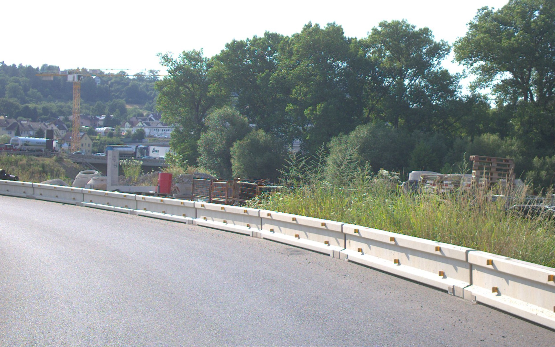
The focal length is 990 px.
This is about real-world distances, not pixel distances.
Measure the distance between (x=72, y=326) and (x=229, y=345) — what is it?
1.76 meters

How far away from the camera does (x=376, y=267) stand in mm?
13182

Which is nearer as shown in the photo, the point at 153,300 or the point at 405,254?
the point at 153,300

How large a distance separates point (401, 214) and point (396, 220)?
29 cm

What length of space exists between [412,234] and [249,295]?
293cm

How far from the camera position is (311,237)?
52.2ft

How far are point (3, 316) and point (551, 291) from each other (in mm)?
5137

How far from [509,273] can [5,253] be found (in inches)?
364

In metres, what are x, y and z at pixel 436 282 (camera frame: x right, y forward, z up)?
(1.81, 11.15, -1.26)

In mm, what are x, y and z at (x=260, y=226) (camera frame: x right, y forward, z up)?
(-287, 18504, -1054)

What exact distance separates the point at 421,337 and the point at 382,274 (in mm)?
4225

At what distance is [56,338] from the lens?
8.41 metres

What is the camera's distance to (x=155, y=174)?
151ft

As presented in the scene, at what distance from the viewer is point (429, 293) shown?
10952mm

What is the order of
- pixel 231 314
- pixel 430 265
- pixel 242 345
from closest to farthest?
pixel 242 345, pixel 231 314, pixel 430 265

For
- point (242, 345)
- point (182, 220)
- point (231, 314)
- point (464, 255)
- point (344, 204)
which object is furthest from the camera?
point (182, 220)

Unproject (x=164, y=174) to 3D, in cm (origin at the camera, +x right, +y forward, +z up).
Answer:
(-512, 4540, -20)

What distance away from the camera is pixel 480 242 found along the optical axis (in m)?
11.4

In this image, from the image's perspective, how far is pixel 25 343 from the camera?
26.7ft

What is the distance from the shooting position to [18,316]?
9.61 metres

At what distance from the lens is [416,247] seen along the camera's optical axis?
38.9 feet

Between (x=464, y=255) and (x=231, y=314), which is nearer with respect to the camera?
(x=231, y=314)

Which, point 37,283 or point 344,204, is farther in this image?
point 344,204
